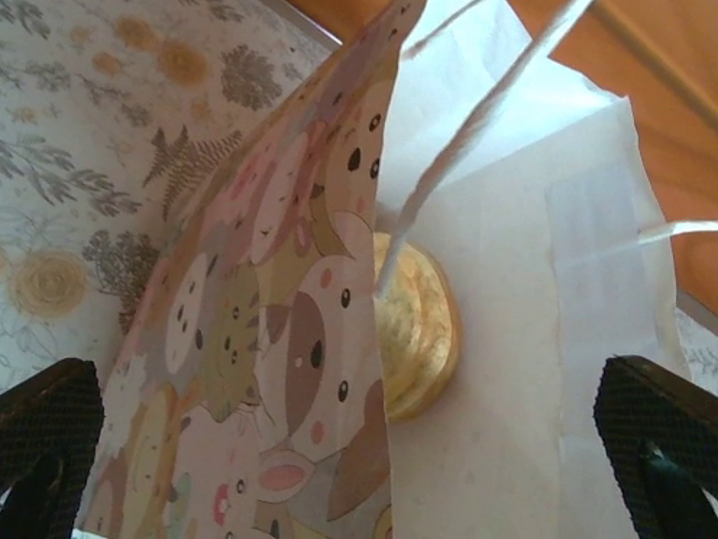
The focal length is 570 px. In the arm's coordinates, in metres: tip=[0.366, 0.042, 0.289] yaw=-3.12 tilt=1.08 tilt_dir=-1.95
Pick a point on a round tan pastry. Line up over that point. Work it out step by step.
Round tan pastry: at (417, 313)
Going straight down, the gripper lands at: (44, 453)
Error right in the image ≈ 0.118 m
Error up in the image ≈ 0.055 m
Image right, in the arm's axes = (cos(yaw), sin(yaw)) = (cos(-3.12), sin(-3.12)) = (-1.000, -0.022)
Image up, in the arm's axes = (-sin(yaw), cos(yaw)) = (0.022, -1.000)
Move = error right × image right + error up × image up = 0.118 × (-1.000, -0.022) + 0.055 × (0.022, -1.000) = (-0.117, -0.058) m
New position = tip + move = (0.366, 0.042) + (-0.117, -0.058) = (0.249, -0.016) m
Length of the move = √((-0.117)² + (-0.058)²) = 0.131 m
Already lined up (within 0.02 m)? 0.131 ≥ 0.02, so no
